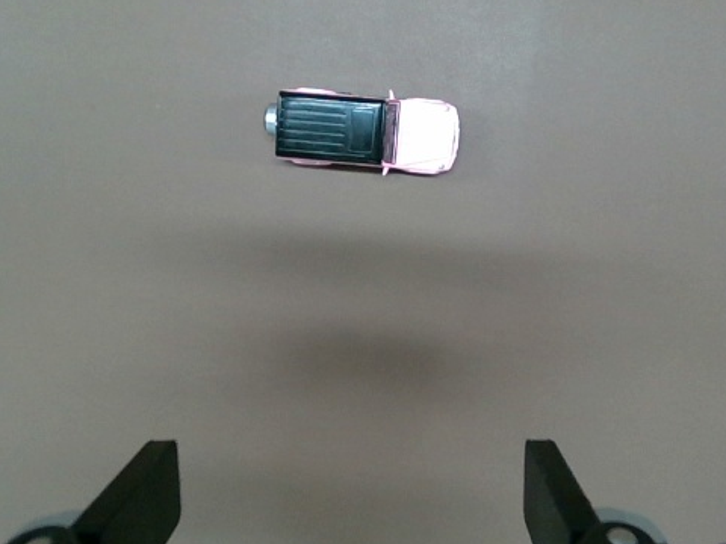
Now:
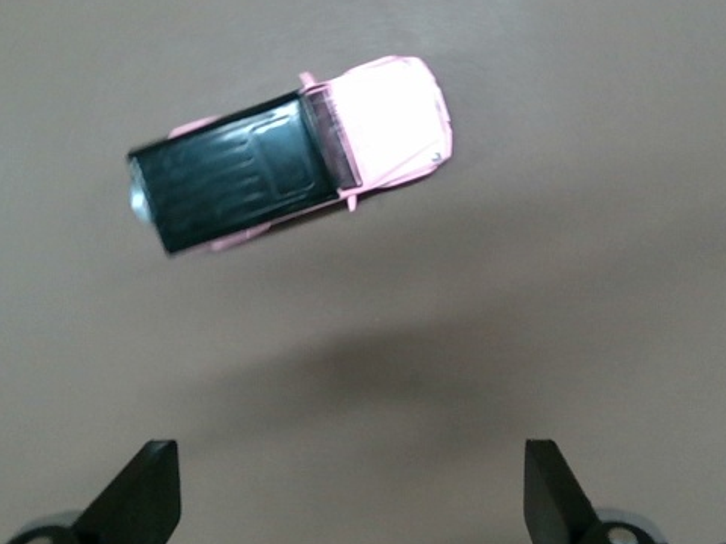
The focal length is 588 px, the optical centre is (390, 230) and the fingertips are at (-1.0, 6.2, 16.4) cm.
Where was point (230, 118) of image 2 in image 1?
[343, 98]
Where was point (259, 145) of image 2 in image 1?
[352, 119]
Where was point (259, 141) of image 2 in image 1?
[352, 116]
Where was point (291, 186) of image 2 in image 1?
[358, 147]
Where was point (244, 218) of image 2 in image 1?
[324, 153]
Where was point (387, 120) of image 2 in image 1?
[423, 135]
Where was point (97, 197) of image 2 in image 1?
[236, 102]
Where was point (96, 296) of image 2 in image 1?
[208, 160]
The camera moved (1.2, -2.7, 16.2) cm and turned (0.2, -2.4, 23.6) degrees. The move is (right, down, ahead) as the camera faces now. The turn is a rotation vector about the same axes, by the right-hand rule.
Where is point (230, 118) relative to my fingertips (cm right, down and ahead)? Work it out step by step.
Same point in image 1: (343, 98)
Lens distortion: small
Without the rotation = (343, 98) rotated by (-0.2, 2.4, -23.6) degrees = (319, 125)
Parallax in x = 319 − 230 = 89 px
Pixels from centre = 319 − 390 = -71 px
Depth = (focal length × move right − pixels from centre × move ahead) / parallax = (588 × 1.2 − (-71) × 16.2) / 89 = (705.6 − (-1150.2)) / 89 = 1855.8 / 89 = 20.9 cm
Right of the camera = (x − centre x) × depth / focal length = (230 − 390) × 20.9 / 588 = -5.7 cm
Down from the camera = (y − centre y) × depth / focal length = (118 − 230) × 20.9 / 588 = -4.0 cm
From the fingertips = (right, down, depth) − fingertips = (-5.7, -4.0, 20.9) − (-1.0, 6.2, 16.4) = (-4.7, -10.2, 4.5) cm
Would the fingertips close on that exact spot? no
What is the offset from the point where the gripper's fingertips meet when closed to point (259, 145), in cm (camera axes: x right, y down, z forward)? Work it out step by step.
Same point in image 1: (352, 119)
Lens distortion: small
Without the rotation = (352, 119) rotated by (-0.2, 2.4, -23.6) degrees = (335, 141)
Parallax in x = 335 − 259 = 76 px
Pixels from centre = 335 − 390 = -55 px
Depth = (focal length × move right − pixels from centre × move ahead) / parallax = (588 × 1.2 − (-55) × 16.2) / 76 = (705.6 − (-891)) / 76 = 1596.6 / 76 = 21.0 cm
Right of the camera = (x − centre x) × depth / focal length = (259 − 390) × 21.0 / 588 = -4.7 cm
Down from the camera = (y − centre y) × depth / focal length = (145 − 230) × 21.0 / 588 = -3.0 cm
From the fingertips = (right, down, depth) − fingertips = (-4.7, -3.0, 21.0) − (-1.0, 6.2, 16.4) = (-3.7, -9.2, 4.6) cm
Would the fingertips close on that exact spot? no
